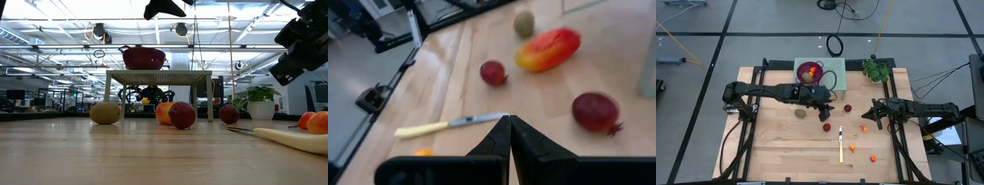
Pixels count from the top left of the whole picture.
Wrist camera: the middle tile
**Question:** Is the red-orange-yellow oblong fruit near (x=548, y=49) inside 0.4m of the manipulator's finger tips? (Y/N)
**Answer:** Y.

